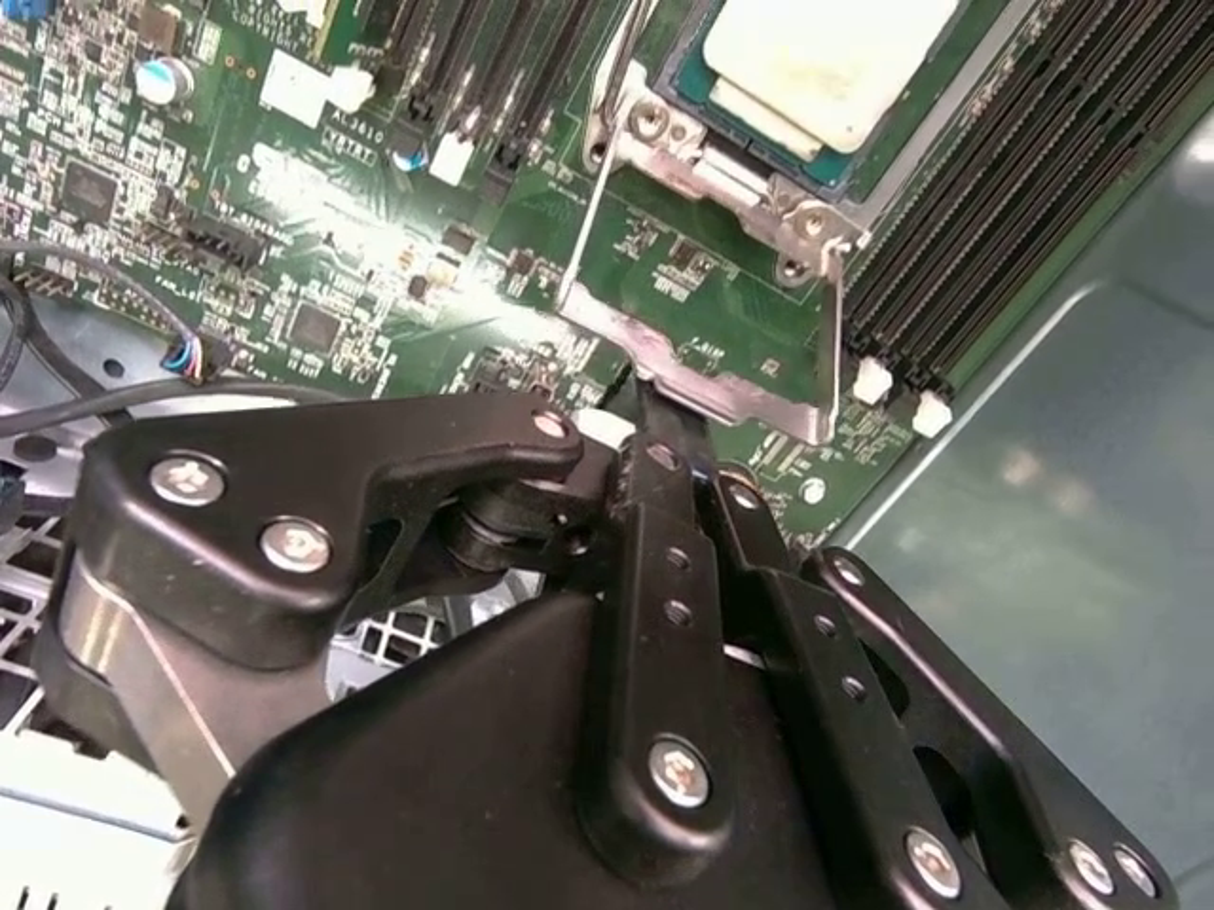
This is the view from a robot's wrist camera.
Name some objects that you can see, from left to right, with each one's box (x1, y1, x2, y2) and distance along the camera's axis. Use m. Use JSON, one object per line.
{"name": "black cable", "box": [0, 377, 347, 438], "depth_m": 0.184}
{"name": "green circuit board", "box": [0, 0, 914, 544], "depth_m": 0.190}
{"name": "black cable", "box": [0, 275, 133, 427], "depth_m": 0.192}
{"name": "black cable", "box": [0, 239, 197, 341], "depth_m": 0.185}
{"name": "black cable", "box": [21, 493, 72, 519], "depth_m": 0.206}
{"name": "black square chip", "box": [59, 161, 118, 224], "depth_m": 0.176}
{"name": "black square chip", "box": [288, 303, 341, 353], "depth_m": 0.196}
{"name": "white plastic connector", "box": [326, 66, 376, 114], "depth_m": 0.148}
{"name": "white plastic connector", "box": [429, 131, 476, 188], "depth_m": 0.158}
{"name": "black memory slot", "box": [455, 0, 544, 140], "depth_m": 0.164}
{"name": "black memory slot", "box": [491, 0, 598, 182], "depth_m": 0.169}
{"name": "black memory slot", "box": [848, 0, 1117, 330], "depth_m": 0.190}
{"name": "white plastic connector", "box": [852, 356, 893, 406], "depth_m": 0.188}
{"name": "black memory slot", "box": [876, 4, 1161, 356], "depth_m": 0.176}
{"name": "white plastic connector", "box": [912, 392, 952, 438], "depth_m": 0.194}
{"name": "black memory slot", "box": [926, 13, 1214, 372], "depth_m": 0.169}

